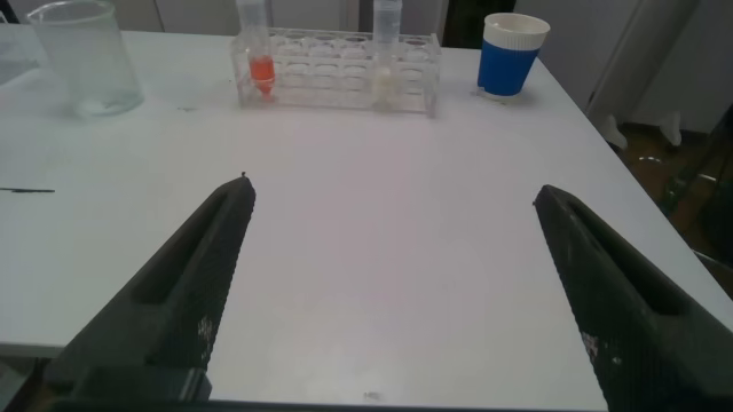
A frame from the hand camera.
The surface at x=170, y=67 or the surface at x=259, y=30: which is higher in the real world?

The surface at x=259, y=30

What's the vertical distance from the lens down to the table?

About 226 millimetres

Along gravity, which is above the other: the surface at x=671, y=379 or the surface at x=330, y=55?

The surface at x=671, y=379

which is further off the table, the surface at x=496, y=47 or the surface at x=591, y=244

The surface at x=591, y=244

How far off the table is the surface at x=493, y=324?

About 0 millimetres

